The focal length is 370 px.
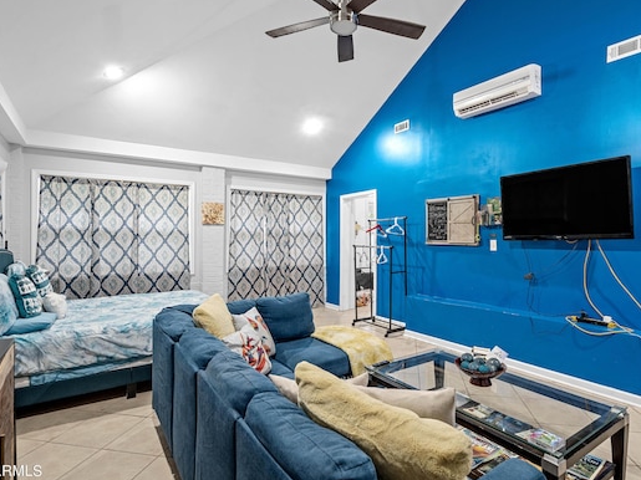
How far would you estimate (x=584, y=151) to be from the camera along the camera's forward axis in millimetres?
3294

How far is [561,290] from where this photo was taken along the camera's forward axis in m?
3.46

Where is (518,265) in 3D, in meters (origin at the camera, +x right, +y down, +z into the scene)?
(2.12, 0.27, 3.83)

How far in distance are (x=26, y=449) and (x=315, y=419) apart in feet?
7.55

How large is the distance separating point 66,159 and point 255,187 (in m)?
2.54

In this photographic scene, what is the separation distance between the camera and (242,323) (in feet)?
8.86

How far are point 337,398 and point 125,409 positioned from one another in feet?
8.27

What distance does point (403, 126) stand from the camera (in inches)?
205

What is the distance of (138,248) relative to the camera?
5236 mm

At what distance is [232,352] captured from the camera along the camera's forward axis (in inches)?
70.1

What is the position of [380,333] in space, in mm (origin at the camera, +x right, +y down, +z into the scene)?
(816, 1262, 4973)

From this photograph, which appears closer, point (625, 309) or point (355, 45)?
point (625, 309)

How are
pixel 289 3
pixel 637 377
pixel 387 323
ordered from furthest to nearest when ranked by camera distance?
1. pixel 387 323
2. pixel 289 3
3. pixel 637 377

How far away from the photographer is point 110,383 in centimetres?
305

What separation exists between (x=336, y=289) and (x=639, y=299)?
4427 mm

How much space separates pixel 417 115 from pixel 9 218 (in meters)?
5.21

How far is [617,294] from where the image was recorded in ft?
10.1

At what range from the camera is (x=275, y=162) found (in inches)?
243

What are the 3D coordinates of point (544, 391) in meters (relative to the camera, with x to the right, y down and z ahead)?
(1.37, 0.92, 2.20)

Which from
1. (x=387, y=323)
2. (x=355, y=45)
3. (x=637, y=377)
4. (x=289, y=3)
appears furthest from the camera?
(x=387, y=323)

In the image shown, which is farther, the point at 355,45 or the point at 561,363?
the point at 355,45

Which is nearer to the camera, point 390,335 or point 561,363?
point 561,363

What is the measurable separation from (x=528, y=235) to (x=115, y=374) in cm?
391
